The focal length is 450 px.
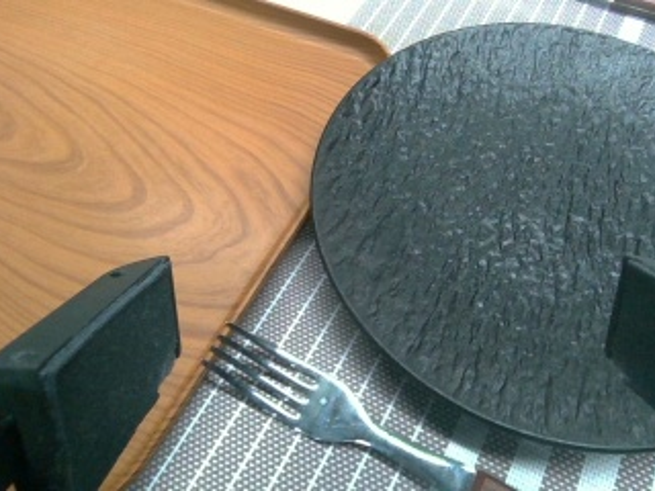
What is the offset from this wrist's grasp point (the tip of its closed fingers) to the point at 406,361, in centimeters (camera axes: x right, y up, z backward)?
(1.4, -3.5, -4.7)

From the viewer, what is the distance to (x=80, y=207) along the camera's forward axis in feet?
0.724

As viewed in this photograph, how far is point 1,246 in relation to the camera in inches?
8.41

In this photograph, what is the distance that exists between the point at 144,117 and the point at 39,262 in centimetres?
9.2

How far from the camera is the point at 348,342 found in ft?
0.605

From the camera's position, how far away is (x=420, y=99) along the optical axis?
0.726ft

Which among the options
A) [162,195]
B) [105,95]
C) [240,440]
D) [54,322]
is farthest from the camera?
[105,95]

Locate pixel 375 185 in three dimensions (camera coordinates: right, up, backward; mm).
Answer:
(22, 27, -200)

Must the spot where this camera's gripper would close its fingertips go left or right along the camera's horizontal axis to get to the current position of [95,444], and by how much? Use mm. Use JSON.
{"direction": "left", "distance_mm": 48}

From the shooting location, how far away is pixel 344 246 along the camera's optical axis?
0.182 meters

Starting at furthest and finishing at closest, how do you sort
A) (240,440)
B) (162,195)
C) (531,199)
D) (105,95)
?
(105,95), (162,195), (531,199), (240,440)

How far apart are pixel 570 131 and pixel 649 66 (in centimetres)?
5.6

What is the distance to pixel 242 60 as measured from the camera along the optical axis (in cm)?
26.2

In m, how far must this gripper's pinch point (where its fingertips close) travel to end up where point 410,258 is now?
0.075

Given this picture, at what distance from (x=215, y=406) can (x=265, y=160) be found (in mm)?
118

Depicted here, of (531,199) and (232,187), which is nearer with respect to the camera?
(531,199)

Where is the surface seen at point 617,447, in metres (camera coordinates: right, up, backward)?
(0.095, -0.066, -0.140)

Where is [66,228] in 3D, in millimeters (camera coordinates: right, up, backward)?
(-123, 8, -216)

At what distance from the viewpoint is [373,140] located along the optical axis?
0.690ft

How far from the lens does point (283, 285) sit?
19.9 cm

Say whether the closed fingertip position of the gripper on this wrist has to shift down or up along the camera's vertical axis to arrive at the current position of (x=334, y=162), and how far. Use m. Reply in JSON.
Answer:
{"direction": "up", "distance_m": 0.044}

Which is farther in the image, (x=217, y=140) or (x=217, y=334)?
(x=217, y=140)

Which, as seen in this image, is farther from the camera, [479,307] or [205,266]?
[205,266]

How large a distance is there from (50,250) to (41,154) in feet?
0.199

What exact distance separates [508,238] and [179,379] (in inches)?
5.85

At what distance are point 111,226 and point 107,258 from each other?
1.7 centimetres

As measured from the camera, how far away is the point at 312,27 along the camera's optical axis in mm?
264
